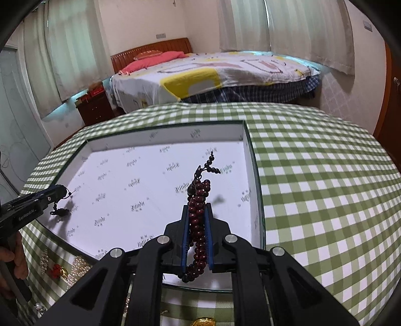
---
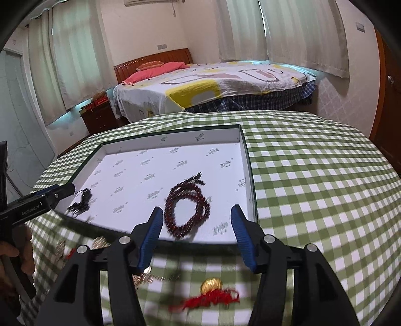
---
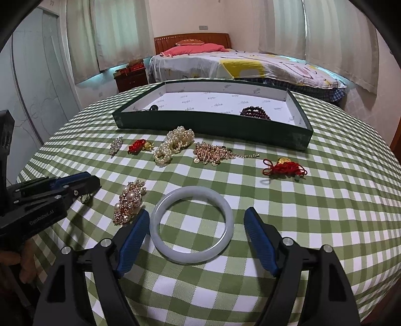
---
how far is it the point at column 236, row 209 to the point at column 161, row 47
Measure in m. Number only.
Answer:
2.647
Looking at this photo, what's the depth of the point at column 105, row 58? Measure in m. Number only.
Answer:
1.491
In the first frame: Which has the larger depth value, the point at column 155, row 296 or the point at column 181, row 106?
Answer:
point at column 181, row 106
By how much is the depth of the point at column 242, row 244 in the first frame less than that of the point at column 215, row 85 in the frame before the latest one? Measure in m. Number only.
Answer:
0.464
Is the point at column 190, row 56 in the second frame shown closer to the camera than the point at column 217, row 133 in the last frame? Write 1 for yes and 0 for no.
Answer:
0
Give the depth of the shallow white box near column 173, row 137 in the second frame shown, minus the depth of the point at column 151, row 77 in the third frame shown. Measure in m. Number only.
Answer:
-1.751
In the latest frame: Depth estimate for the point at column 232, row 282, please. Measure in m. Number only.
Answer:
0.082
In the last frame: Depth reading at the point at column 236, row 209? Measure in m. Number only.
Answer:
0.129
